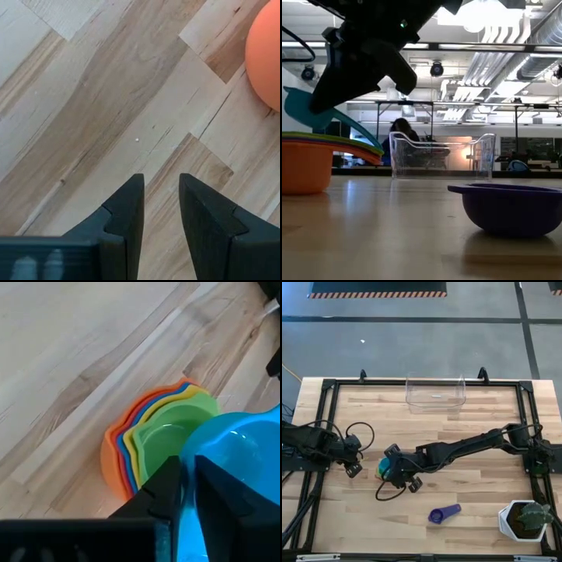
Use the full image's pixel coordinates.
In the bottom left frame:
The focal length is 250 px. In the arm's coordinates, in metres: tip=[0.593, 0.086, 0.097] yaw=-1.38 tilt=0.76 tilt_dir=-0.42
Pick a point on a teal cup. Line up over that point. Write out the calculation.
Teal cup: at (253, 461)
Spot straight below the gripper: (118, 473)
Gap right in the image ≈ 0.040 m
Gap up in the image ≈ 0.003 m
Image right, in the arm's axes = (cos(yaw), sin(yaw)) = (cos(-1.38), sin(-1.38)) = (0.190, -0.982)
Image up, in the arm's axes = (-sin(yaw), cos(yaw)) = (0.982, 0.190)
Move = gap right × image right + gap up × image up = 0.040 × (0.190, -0.982) + 0.003 × (0.982, 0.190) = (0.011, -0.039) m
New position = tip + move = (0.593, 0.086) + (0.011, -0.039) = (0.604, 0.047) m
Distance to move = √(0.011² + (-0.039)²) = 0.041 m
Lined up to begin with (within 0.02 m)? 0.041 ≥ 0.02, so no
